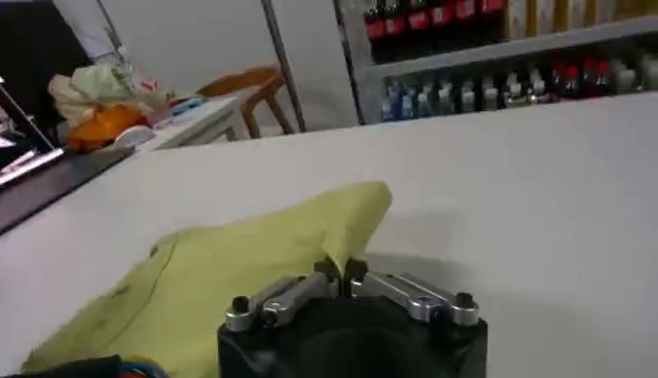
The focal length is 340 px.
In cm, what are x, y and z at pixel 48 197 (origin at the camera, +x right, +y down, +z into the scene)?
(-56.8, 0.5, 67.2)

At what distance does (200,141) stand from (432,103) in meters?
0.806

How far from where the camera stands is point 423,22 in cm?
110.2

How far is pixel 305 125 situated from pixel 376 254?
6.382 feet

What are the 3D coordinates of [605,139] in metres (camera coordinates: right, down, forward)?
(0.288, -0.060, 0.356)

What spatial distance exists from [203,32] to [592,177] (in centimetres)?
226.2

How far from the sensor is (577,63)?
1.070 m

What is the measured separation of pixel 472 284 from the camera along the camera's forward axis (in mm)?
244

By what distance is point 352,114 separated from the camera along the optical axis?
2008mm

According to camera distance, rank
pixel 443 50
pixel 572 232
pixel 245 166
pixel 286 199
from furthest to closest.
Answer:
pixel 443 50 > pixel 245 166 > pixel 286 199 > pixel 572 232

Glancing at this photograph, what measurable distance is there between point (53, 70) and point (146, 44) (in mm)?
1459

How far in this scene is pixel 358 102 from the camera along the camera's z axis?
1.218 meters

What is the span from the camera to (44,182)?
0.776 m

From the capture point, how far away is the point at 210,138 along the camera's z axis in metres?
1.022

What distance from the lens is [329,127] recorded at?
2111 mm

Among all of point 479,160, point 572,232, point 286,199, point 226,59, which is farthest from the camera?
point 226,59

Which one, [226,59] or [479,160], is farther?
[226,59]

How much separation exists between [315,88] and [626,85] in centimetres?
143.4

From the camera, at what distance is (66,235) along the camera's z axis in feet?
1.667

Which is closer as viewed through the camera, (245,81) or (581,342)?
(581,342)

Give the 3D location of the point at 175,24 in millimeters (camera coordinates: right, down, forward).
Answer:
(-985, -1069, 2106)

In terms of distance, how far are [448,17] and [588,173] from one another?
0.937m

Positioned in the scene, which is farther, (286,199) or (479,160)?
(286,199)
